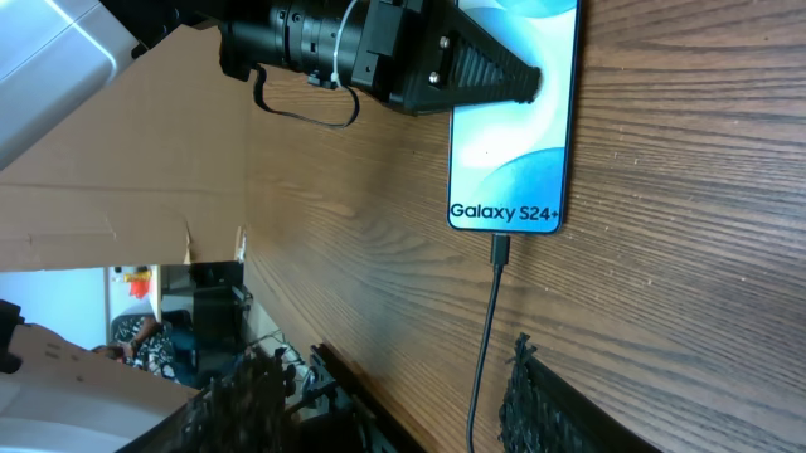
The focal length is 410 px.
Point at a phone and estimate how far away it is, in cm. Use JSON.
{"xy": [510, 136], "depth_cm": 26.6}
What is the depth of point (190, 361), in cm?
295.2
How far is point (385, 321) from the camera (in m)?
0.450
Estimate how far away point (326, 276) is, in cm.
56.7
